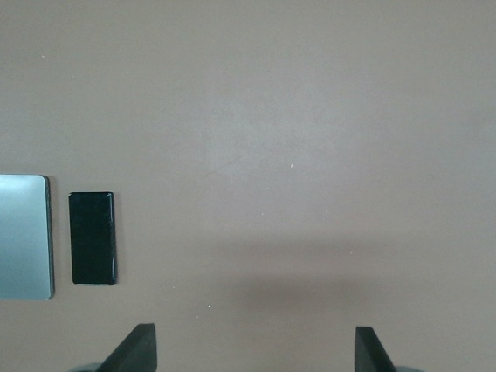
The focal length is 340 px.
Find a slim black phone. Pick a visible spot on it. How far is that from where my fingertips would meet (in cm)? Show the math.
Where the fingertips would meet: pixel (259, 334), depth ≈ 16.4 cm
Slim black phone: pixel (92, 209), depth ≈ 56.0 cm
Forward = object depth − fingertip depth = 56.0 − 16.4 = 39.6 cm
Right of the fingertips ≈ -30.6 cm
Down from the fingertips ≈ -6.3 cm
Total distance = √(forward² + right² + down²) = √(39.6² + (-30.6)² + (-6.3)²) = 50.4 cm
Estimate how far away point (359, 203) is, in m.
0.56
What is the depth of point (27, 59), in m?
0.54
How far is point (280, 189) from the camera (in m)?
0.56
